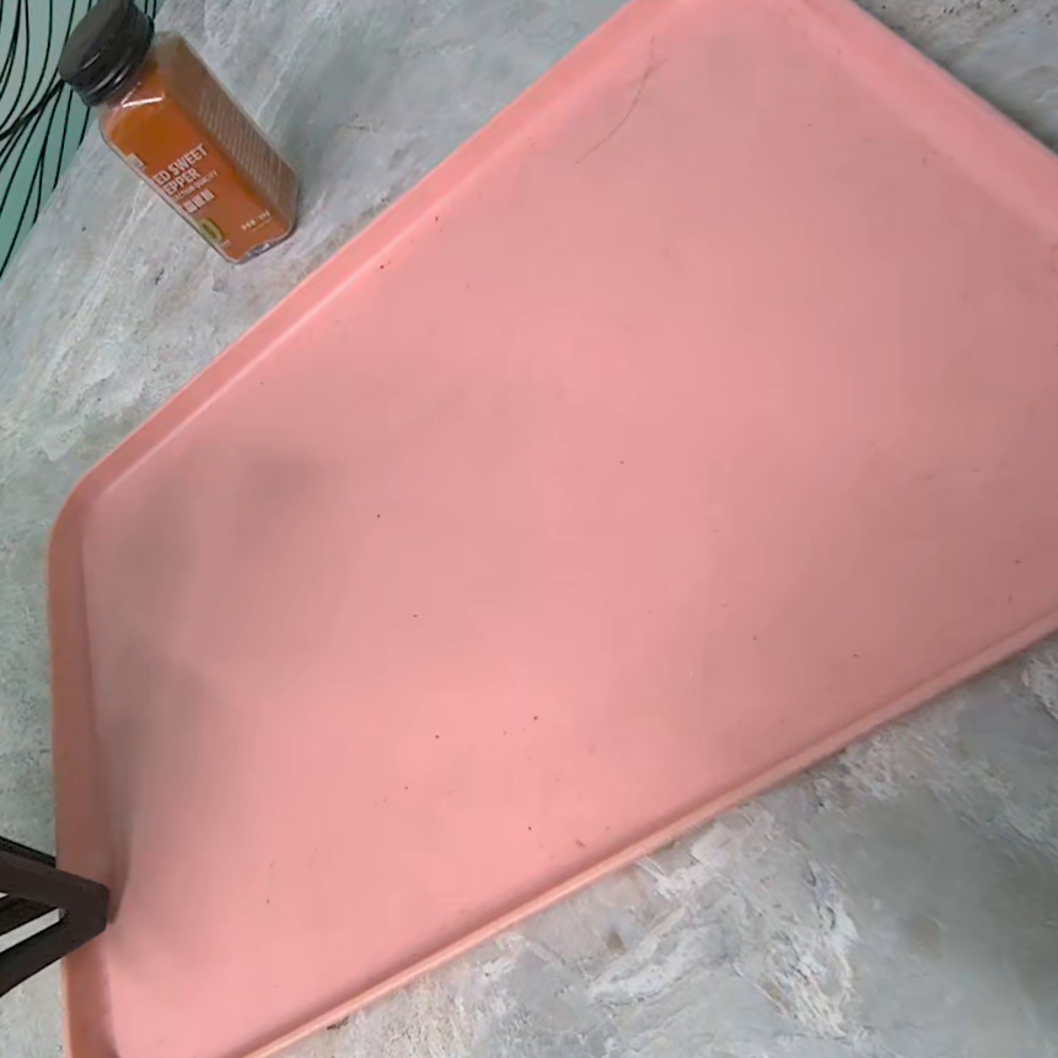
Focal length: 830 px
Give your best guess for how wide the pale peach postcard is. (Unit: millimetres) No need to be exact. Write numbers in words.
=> Can't see any pale peach postcard.
